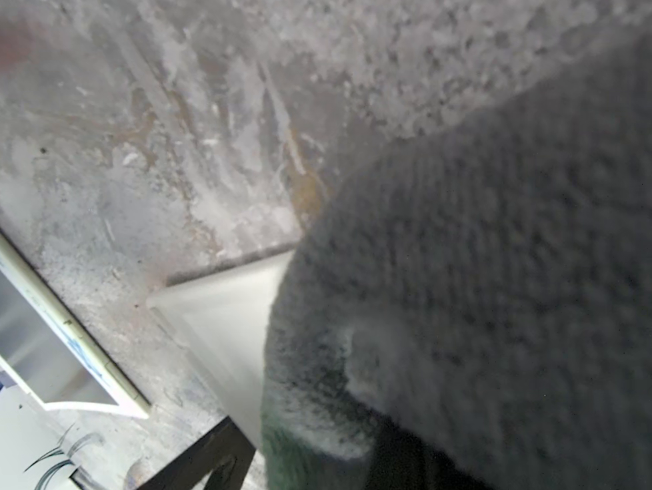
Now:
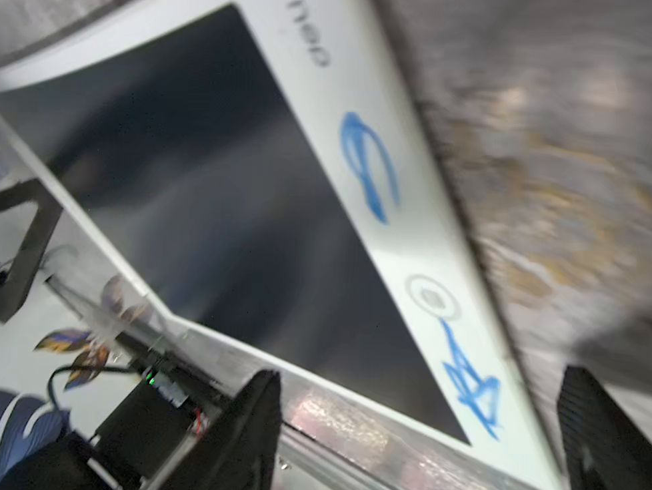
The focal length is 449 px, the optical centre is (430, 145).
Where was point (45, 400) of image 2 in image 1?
out of view
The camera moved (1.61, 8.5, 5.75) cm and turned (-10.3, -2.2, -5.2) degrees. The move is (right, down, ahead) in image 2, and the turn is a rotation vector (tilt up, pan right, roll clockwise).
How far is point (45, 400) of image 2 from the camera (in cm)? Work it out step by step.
In image 1: out of view, so can't triangulate
Estimated depth ≈ 58.1 cm
